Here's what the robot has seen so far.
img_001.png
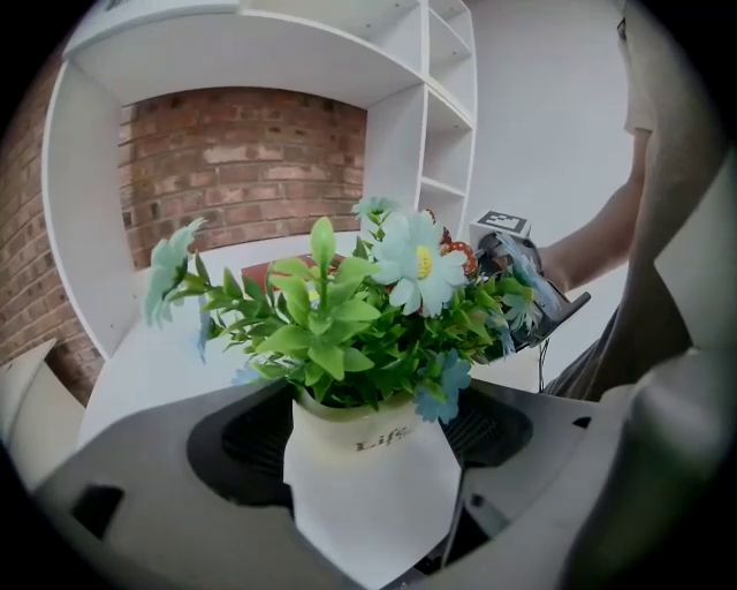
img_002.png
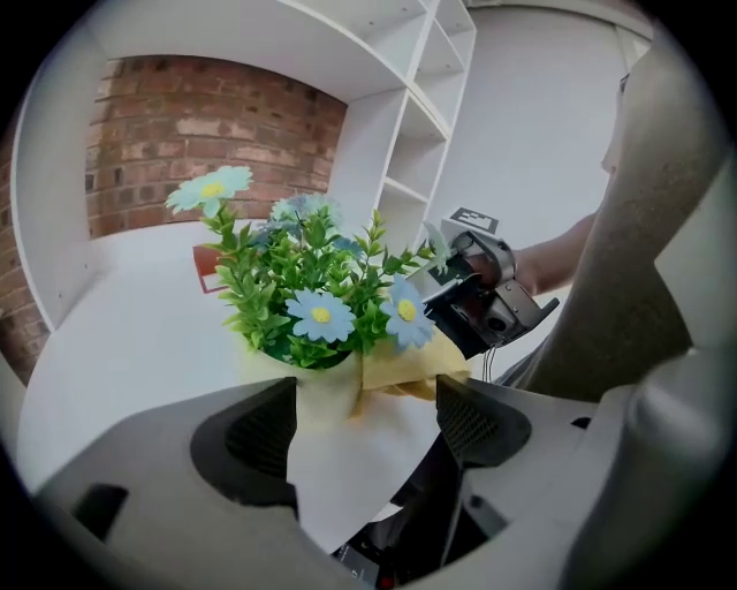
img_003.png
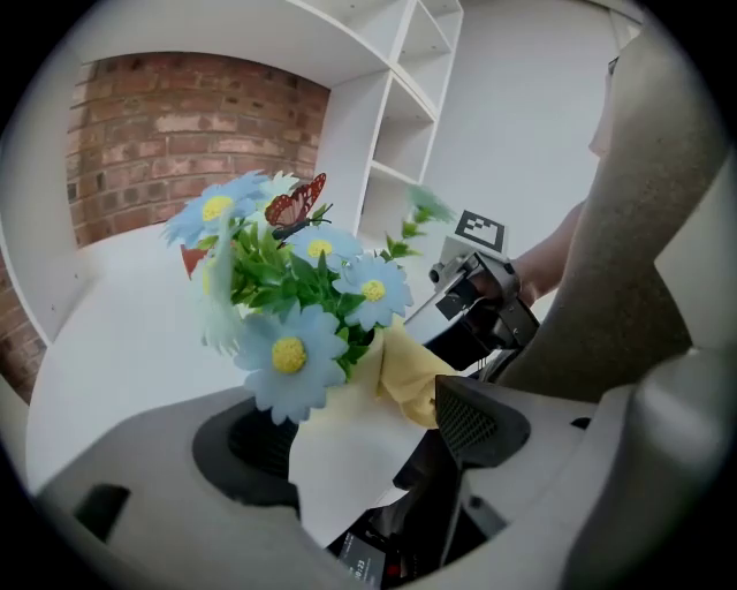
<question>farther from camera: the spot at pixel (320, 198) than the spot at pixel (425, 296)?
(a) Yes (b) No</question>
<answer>(a)</answer>
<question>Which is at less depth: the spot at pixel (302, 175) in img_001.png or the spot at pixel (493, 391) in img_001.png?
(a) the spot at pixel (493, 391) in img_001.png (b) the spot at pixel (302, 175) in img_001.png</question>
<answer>(a)</answer>
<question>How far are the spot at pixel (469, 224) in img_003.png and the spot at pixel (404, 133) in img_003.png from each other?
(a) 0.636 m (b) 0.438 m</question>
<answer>(a)</answer>
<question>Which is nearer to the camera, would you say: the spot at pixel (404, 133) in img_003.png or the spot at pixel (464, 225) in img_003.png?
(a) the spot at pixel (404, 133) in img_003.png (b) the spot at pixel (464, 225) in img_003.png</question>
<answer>(b)</answer>
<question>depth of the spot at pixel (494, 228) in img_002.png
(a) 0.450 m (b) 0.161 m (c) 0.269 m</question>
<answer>(b)</answer>
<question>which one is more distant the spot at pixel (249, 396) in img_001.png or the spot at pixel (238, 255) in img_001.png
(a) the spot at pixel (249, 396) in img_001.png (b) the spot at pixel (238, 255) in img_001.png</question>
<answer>(b)</answer>
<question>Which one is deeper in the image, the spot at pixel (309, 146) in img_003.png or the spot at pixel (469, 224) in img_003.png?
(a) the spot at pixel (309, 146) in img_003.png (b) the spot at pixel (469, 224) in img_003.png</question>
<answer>(a)</answer>
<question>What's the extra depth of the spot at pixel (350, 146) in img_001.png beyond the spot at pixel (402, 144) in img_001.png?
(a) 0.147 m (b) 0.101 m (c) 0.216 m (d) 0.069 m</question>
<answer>(a)</answer>
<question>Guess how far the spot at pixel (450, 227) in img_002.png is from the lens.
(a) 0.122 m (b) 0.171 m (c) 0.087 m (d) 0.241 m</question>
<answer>(b)</answer>
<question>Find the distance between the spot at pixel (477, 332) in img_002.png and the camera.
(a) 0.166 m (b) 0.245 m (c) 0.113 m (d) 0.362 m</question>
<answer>(a)</answer>
